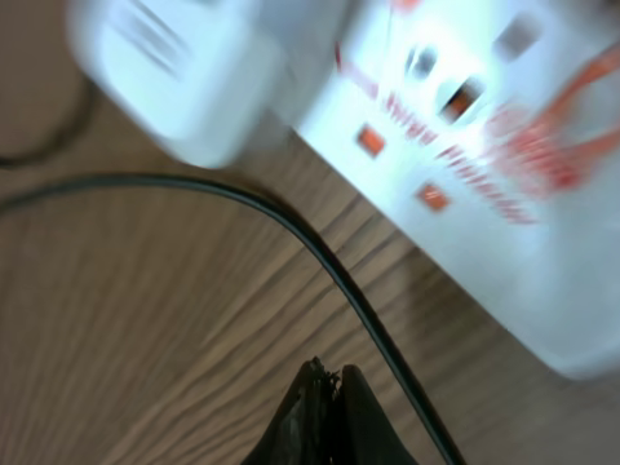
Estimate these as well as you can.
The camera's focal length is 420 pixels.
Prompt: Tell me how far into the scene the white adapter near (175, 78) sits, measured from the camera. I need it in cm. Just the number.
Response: 8.7

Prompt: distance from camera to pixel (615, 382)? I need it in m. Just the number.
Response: 0.120

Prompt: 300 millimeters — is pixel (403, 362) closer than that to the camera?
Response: Yes

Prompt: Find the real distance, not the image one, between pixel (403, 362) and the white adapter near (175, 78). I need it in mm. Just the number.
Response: 117

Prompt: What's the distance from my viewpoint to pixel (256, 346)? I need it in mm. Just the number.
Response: 180

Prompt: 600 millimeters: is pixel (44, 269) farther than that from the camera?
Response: No

